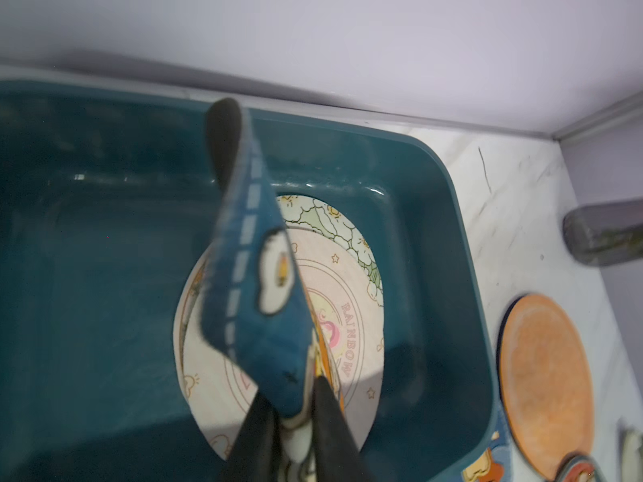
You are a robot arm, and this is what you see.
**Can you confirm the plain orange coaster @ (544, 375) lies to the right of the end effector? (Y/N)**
Y

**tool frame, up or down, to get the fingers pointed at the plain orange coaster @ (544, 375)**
down

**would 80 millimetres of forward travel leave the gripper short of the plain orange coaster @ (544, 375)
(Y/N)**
Y

